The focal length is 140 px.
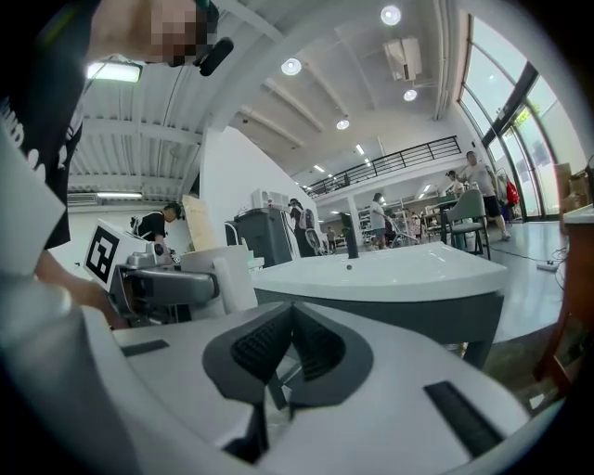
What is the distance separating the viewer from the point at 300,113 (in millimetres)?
5213

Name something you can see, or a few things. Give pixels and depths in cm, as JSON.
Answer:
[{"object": "white sink basin", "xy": [390, 270], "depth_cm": 27.7}, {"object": "cup", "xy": [227, 270], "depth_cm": 12.6}]

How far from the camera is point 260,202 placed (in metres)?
2.945

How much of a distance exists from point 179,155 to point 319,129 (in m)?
6.663

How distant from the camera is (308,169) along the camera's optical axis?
25.017 feet

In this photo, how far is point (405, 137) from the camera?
14.453 feet

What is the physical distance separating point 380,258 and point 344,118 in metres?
7.526

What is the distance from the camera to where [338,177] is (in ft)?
22.954

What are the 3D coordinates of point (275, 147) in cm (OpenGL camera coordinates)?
(-112.3, 477.4, -689.9)

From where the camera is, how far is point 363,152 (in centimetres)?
626.3

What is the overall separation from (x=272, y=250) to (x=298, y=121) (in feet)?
23.059

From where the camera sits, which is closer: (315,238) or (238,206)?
(238,206)

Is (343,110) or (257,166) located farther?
(343,110)

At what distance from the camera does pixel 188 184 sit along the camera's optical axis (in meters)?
2.851

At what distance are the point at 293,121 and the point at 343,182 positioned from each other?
12.884 ft

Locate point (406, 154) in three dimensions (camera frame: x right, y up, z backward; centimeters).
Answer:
(453.2, 329.3, -434.6)

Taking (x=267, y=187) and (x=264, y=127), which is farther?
(x=264, y=127)

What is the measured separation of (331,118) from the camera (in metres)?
5.565
